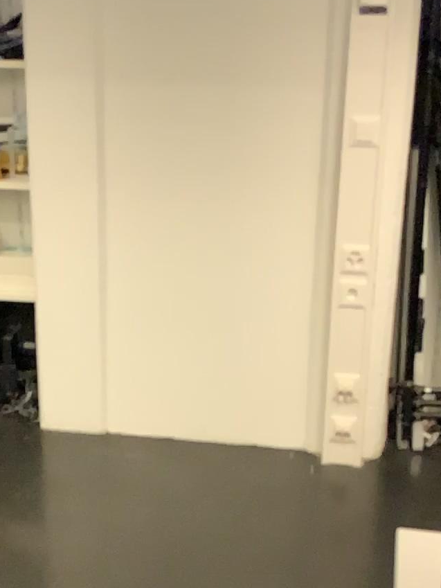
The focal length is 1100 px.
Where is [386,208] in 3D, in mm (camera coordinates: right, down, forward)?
(526, -268, 3571)

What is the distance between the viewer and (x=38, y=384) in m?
3.88

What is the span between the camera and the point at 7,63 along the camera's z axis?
3.86 m

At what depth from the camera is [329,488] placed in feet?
11.5

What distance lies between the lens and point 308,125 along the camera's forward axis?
3.48m

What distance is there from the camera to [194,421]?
3819 millimetres

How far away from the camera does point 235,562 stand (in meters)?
3.01

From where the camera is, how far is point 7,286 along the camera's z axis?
156 inches

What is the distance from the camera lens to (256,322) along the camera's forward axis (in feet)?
12.1

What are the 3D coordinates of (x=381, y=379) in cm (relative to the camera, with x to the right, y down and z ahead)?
(55, 30, 382)

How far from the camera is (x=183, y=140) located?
3573 mm

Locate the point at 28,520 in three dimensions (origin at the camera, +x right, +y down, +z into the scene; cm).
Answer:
(-58, 68, 322)
